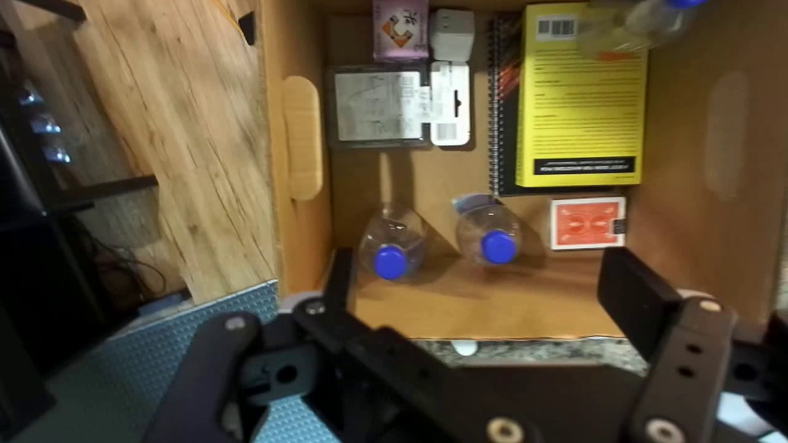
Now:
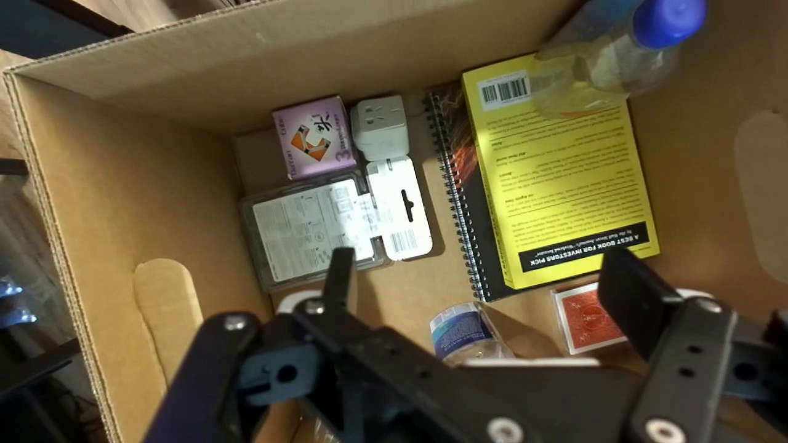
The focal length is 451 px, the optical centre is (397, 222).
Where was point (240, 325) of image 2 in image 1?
on the gripper
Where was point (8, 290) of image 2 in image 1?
[48, 127]
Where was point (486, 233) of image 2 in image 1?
[512, 140]
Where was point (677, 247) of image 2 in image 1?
[654, 180]
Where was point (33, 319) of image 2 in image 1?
[67, 159]
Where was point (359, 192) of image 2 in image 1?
[421, 83]
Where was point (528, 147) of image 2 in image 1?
[562, 77]
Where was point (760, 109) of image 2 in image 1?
[734, 69]
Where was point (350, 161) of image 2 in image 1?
[424, 54]
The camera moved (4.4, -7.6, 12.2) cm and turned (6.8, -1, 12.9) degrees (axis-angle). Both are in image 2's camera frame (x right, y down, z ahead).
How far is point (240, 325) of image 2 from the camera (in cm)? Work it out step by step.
Same point in image 1: it moves with the camera, so can't triangulate
Depth by eye ≈ 10.6 cm
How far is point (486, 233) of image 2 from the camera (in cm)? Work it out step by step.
Same point in image 1: (512, 140)
Lens distortion: small
Corrected for the turn = (512, 140) rotated by (-6.8, 1, -12.9) degrees = (503, 170)
Shift in y = 170 − 233 = -63 px
Pixels from centre = 170 − 222 = -52 px
Depth = (focal length × move down − pixels from centre × move ahead) ÷ shift = (451 × (-7.6) − (-52) × 12.2) ÷ (-63) = (-3427.6 − (-634.4)) ÷ (-63) = -2793.2 ÷ (-63) = 44.3 cm
